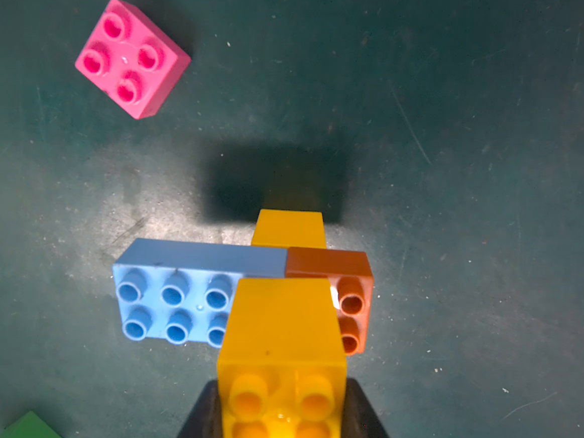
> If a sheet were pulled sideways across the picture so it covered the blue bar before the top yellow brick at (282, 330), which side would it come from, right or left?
left
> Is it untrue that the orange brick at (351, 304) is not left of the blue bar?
no
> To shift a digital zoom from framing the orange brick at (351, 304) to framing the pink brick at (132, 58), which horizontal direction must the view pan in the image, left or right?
left
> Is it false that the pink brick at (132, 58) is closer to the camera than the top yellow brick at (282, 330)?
yes
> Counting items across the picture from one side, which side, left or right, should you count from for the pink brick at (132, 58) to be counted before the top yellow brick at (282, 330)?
left
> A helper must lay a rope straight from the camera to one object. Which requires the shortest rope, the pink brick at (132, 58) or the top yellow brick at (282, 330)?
the top yellow brick
